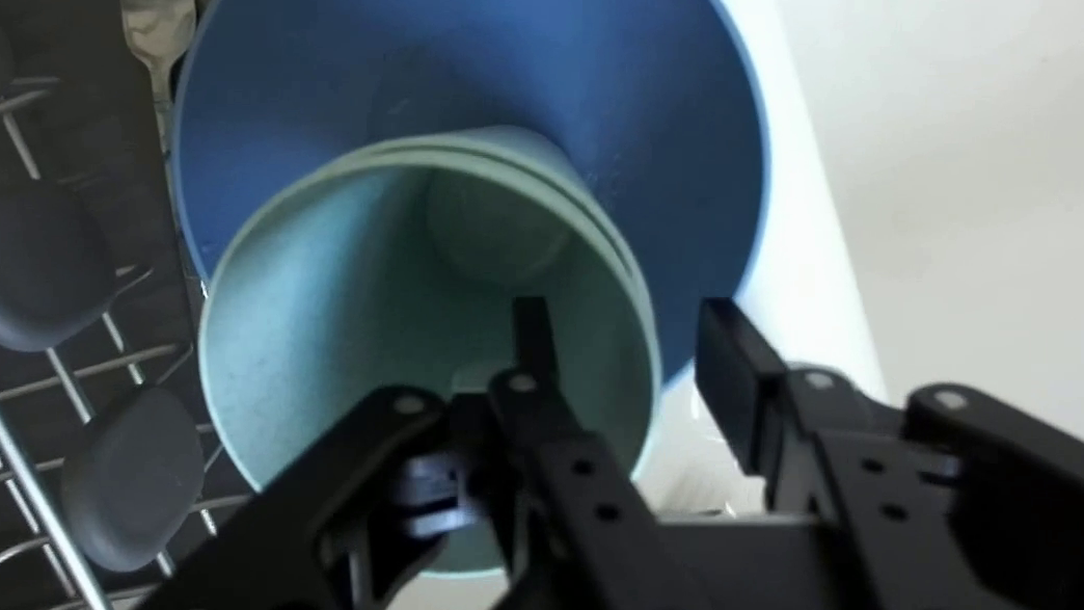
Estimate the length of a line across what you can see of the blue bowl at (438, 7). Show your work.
True span ≈ 16.0 cm
Edge pixels: (197, 37), (766, 162)
Span in the image = √((766 − 197)² + (162 − 37)²) = 583 px
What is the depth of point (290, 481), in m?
0.100
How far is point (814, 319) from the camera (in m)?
0.269
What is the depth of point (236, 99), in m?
0.231
